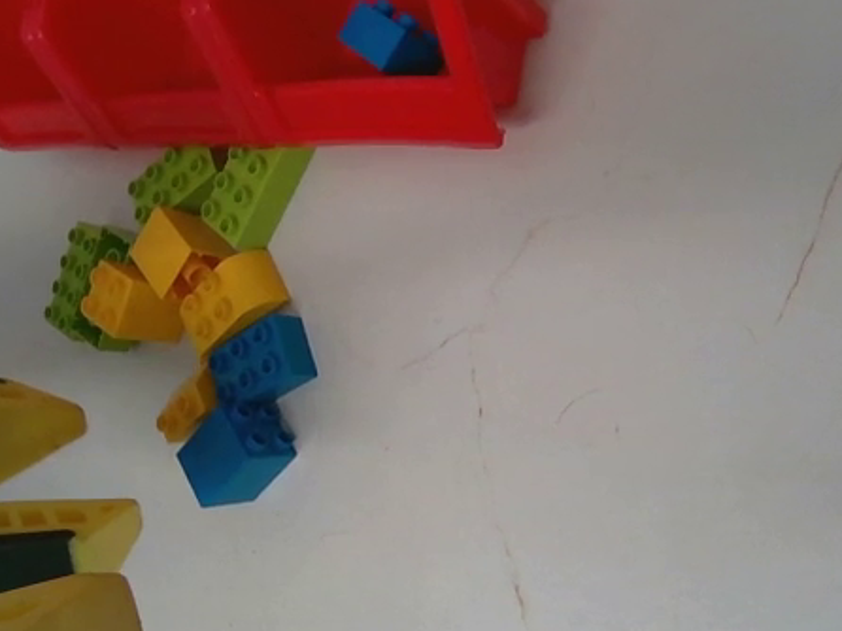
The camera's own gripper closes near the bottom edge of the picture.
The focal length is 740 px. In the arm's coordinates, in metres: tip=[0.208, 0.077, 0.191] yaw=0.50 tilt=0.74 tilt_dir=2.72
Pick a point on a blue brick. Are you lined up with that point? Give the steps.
Blue brick: pixel (240, 446)
Spot straight below the gripper: (761, 492)
Offset right in the picture ≈ -0.218 m
Offset up in the picture ≈ 0.011 m
Picture right, in the arm's axes = (cos(yaw), sin(yaw)) = (cos(0.50), sin(0.50)) = (0.878, 0.479)
Picture up, in the arm's axes = (-sin(yaw), cos(yaw)) = (-0.479, 0.878)
Move = offset right × picture right + offset up × picture up = -0.218 × (0.878, 0.479) + 0.011 × (-0.479, 0.878) = (-0.197, -0.095) m
Goal = tip + move = (0.208, 0.077) + (-0.197, -0.095) = (0.011, -0.018) m
Length of the move = √((-0.197)² + (-0.095)²) = 0.219 m
Lined up (within 0.02 m)? 0.219 ≥ 0.02, so no
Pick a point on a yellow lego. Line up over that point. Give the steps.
Yellow lego: pixel (123, 305)
Spot straight below the gripper: (761, 492)
Offset right in the picture ≈ -0.298 m
Offset up in the picture ≈ 0.081 m
Picture right, in the arm's axes = (cos(yaw), sin(yaw)) = (cos(0.50), sin(0.50)) = (0.878, 0.479)
Picture up, in the arm's axes = (-sin(yaw), cos(yaw)) = (-0.479, 0.878)
Move = offset right × picture right + offset up × picture up = -0.298 × (0.878, 0.479) + 0.081 × (-0.479, 0.878) = (-0.300, -0.072) m
Goal = tip + move = (0.208, 0.077) + (-0.300, -0.072) = (-0.092, 0.005) m
Length of the move = √((-0.300)² + (-0.072)²) = 0.309 m
Lined up to begin with (within 0.02 m)? 0.309 ≥ 0.02, so no
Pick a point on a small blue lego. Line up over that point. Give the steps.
Small blue lego: pixel (387, 40)
Spot straight below the gripper: (761, 492)
Offset right in the picture ≈ -0.135 m
Offset up in the picture ≈ 0.179 m
Picture right, in the arm's axes = (cos(yaw), sin(yaw)) = (cos(0.50), sin(0.50)) = (0.878, 0.479)
Picture up, in the arm's axes = (-sin(yaw), cos(yaw)) = (-0.479, 0.878)
Move = offset right × picture right + offset up × picture up = -0.135 × (0.878, 0.479) + 0.179 × (-0.479, 0.878) = (-0.204, 0.092) m
Goal = tip + move = (0.208, 0.077) + (-0.204, 0.092) = (0.004, 0.169) m
Length of the move = √((-0.204)² + 0.092²) = 0.224 m
Lined up to begin with (within 0.02 m)? 0.224 ≥ 0.02, so no
